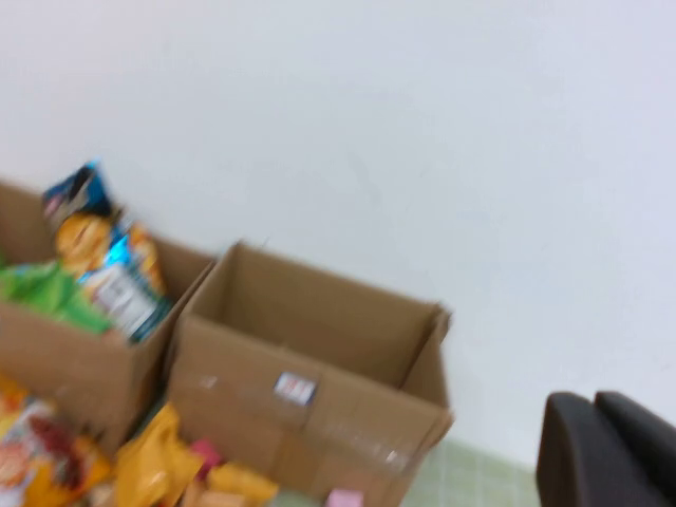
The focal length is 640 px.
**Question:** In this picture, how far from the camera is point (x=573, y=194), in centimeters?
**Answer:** That's 67.3 centimeters.

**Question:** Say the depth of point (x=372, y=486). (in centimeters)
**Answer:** It's 69.8 centimeters away.

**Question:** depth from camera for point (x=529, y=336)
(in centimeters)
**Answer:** It's roughly 76.8 centimeters from the lens.

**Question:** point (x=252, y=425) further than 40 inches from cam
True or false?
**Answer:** False

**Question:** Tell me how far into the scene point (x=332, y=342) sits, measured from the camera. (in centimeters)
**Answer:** Roughly 81.7 centimeters from the viewpoint.

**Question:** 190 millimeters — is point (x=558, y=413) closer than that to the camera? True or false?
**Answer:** True

